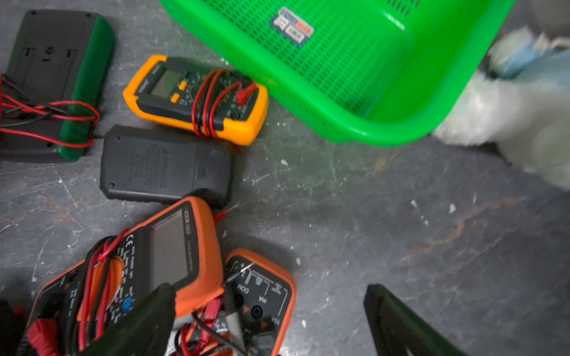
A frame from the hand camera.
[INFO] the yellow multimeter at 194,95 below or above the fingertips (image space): above
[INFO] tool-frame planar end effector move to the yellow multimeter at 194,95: left 0.081 m and up 0.068 m
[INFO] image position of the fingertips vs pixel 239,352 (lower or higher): higher
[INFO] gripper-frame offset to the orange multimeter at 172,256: left 0.079 m, down 0.031 m and forward 0.049 m
